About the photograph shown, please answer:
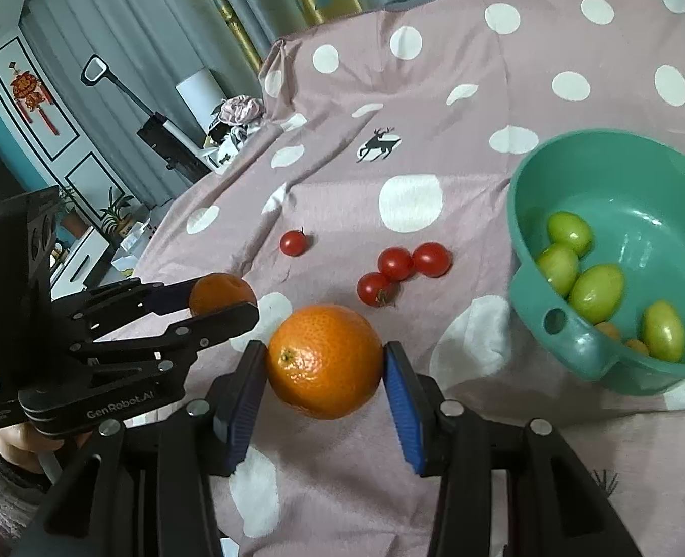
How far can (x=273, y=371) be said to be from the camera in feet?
0.35

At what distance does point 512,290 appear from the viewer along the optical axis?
140mm

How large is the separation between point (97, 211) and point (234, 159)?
211.4 cm

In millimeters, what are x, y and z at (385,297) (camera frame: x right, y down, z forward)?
(34, 15, 243)

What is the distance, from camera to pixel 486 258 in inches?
8.41

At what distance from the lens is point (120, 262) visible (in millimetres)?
969

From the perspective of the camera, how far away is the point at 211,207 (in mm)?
523

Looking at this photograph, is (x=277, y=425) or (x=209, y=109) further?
(x=209, y=109)

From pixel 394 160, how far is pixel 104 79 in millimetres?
2077

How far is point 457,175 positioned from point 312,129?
0.39 m

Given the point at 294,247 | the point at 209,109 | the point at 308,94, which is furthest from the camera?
the point at 209,109

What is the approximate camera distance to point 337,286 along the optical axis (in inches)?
11.29

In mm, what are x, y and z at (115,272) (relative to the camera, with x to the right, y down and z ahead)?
(-1556, -28, 1710)

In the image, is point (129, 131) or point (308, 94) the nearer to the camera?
point (308, 94)

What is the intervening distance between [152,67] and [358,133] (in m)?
1.44

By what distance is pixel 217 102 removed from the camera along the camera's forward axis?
1068 millimetres

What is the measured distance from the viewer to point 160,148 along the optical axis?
121.2 cm

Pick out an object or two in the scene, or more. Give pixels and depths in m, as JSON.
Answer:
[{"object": "green bowl", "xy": [558, 345], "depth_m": 0.111}]
